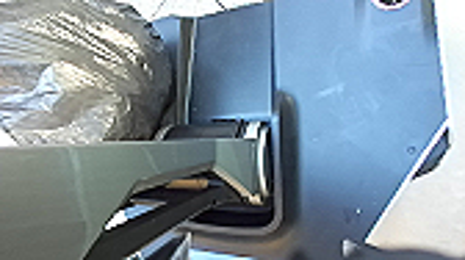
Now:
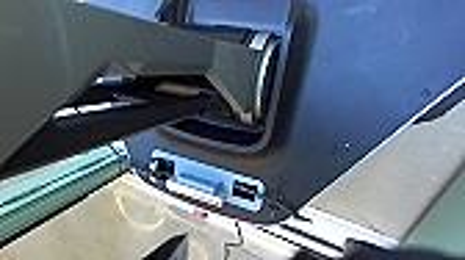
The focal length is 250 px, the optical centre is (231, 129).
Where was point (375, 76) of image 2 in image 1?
[361, 141]
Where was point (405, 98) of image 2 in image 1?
[395, 156]
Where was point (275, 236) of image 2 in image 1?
out of view
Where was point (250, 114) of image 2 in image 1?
[258, 196]
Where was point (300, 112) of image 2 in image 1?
[304, 185]
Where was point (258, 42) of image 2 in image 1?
[252, 131]
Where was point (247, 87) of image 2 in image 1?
[250, 171]
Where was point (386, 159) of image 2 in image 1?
[404, 215]
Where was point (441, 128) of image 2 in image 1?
[446, 174]
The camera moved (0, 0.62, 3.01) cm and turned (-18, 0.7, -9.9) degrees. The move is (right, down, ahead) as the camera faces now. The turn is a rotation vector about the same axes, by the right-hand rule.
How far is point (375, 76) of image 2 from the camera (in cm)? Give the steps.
Same point in image 1: (361, 141)
Lens distortion: small
Corrected for the turn = (361, 141) rotated by (18, -0.7, 9.9) degrees = (363, 84)
Disparity in x = 363 − 375 = -12 px
Pixels from centre = 363 − 231 = 132 px
Depth = (focal length × move right − pixels from centre × move ahead) ÷ disparity = (250 × 0 − 132 × 3.01) ÷ (-12) = (0 − 397.32) ÷ (-12) = -397.32 ÷ (-12) = 33.1 cm
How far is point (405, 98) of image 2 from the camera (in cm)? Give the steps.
Same point in image 1: (395, 156)
Lens distortion: small
Corrected for the turn = (395, 156) rotated by (18, -0.7, 9.9) degrees = (390, 105)
Disparity in x = 390 − 405 = -15 px
Pixels from centre = 390 − 231 = 159 px
Depth = (focal length × move right − pixels from centre × move ahead) ÷ disparity = (250 × 0 − 159 × 3.01) ÷ (-15) = (0 − 478.59) ÷ (-15) = -478.59 ÷ (-15) = 31.9 cm
